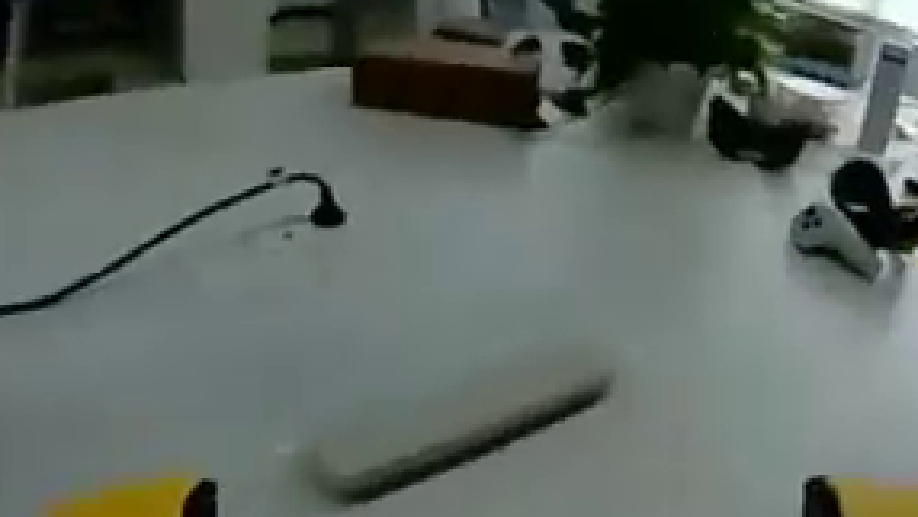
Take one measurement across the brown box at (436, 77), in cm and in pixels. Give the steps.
Physical span ≈ 30.4 cm
Endpoints: (354, 66), (538, 92)
Apparent span = √((538 − 354)² + (92 − 66)²) = 186 px
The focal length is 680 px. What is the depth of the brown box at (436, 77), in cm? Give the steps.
Distance = focal length × physical span / apparent span = 680 × 30.4 / 186 = 111.1 cm
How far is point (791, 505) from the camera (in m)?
0.406
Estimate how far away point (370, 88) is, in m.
1.083
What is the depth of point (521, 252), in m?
0.708
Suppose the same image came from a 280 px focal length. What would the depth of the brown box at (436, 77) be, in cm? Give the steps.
Distance = focal length × physical span / apparent span = 280 × 30.4 / 186 = 45.8 cm
